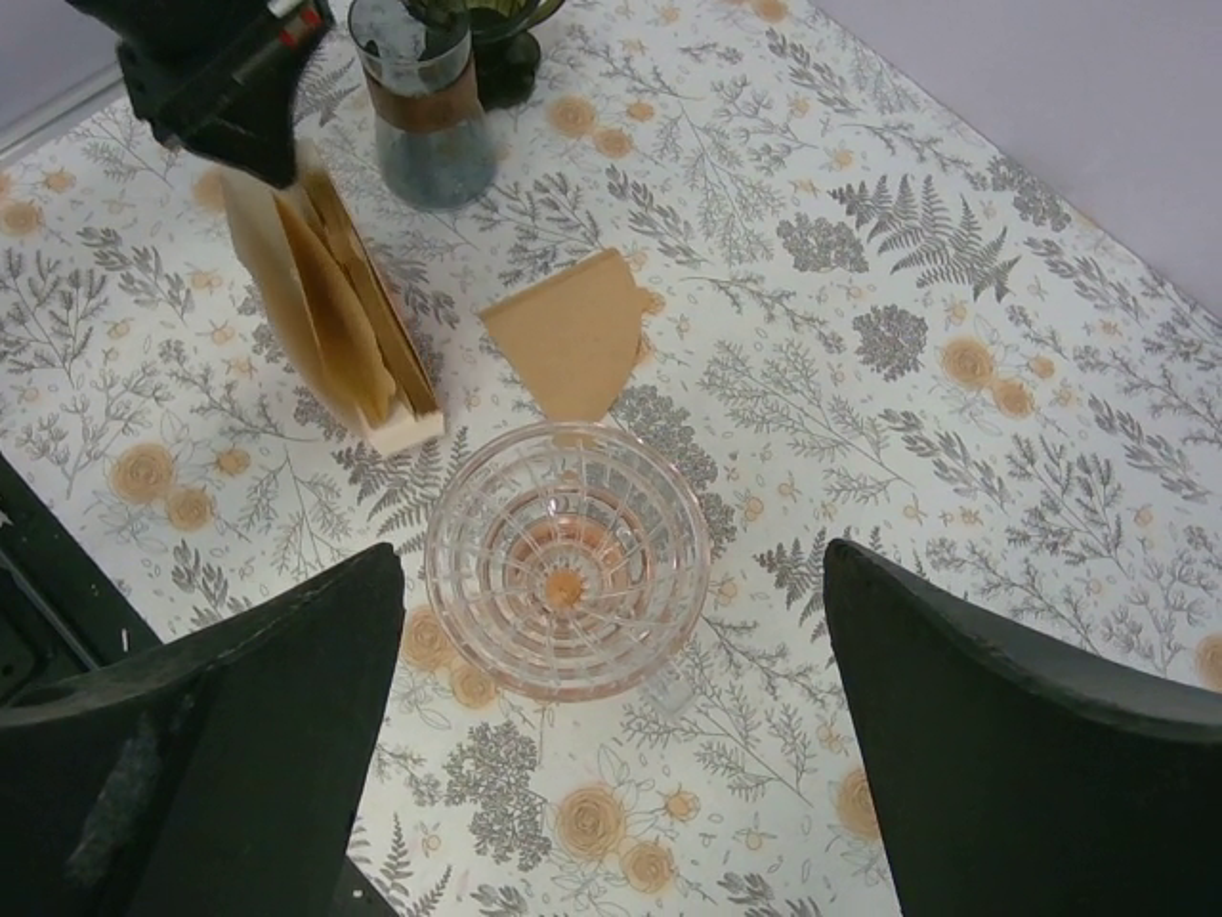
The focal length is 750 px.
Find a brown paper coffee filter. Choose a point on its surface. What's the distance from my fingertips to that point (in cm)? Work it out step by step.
Where the fingertips would meet: pixel (609, 564), depth ≈ 14.9 cm
Brown paper coffee filter: pixel (350, 352), depth ≈ 43.8 cm
Forward = object depth - fingertip depth = 43.8 - 14.9 = 28.9 cm
Right of the fingertips ≈ -15.6 cm
Down from the fingertips ≈ -8.6 cm
Distance = √(forward² + right² + down²) = √(28.9² + (-15.6)² + (-8.6)²) = 33.9 cm
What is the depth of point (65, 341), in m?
0.502
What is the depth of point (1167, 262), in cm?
58.0
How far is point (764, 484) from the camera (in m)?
0.510
